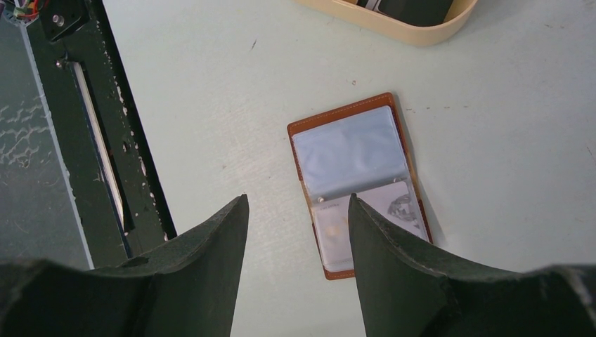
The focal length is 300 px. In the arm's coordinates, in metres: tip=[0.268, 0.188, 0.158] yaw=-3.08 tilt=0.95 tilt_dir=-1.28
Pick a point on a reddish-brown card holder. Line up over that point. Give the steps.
Reddish-brown card holder: at (351, 168)
Going straight down, the gripper lands at: (342, 190)
Error right in the image ≈ 0.008 m
Error up in the image ≈ 0.021 m
Image right, in the arm's axes = (cos(yaw), sin(yaw)) = (cos(-3.08), sin(-3.08)) = (-0.998, -0.062)
Image up, in the arm's axes = (-sin(yaw), cos(yaw)) = (0.062, -0.998)
Move = error right × image right + error up × image up = 0.008 × (-0.998, -0.062) + 0.021 × (0.062, -0.998) = (-0.007, -0.021) m
Target = tip + move = (0.268, 0.188) + (-0.007, -0.021) = (0.261, 0.167) m
Distance to move = √((-0.007)² + (-0.021)²) = 0.022 m
Lined up before the move (within 0.02 m)? 0.022 ≥ 0.02, so no
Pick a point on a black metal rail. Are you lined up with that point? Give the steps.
Black metal rail: at (91, 140)
Going straight down, the gripper lands at: (342, 190)
Error right in the image ≈ -0.321 m
Error up in the image ≈ 0.057 m
Image right, in the arm's axes = (cos(yaw), sin(yaw)) = (cos(-3.08), sin(-3.08)) = (-0.998, -0.062)
Image up, in the arm's axes = (-sin(yaw), cos(yaw)) = (0.062, -0.998)
Move = error right × image right + error up × image up = -0.321 × (-0.998, -0.062) + 0.057 × (0.062, -0.998) = (0.324, -0.037) m
Target = tip + move = (0.268, 0.188) + (0.324, -0.037) = (0.592, 0.151) m
Distance to move = √(0.324² + (-0.037)²) = 0.326 m
Lined up (within 0.02 m)? 0.326 ≥ 0.02, so no
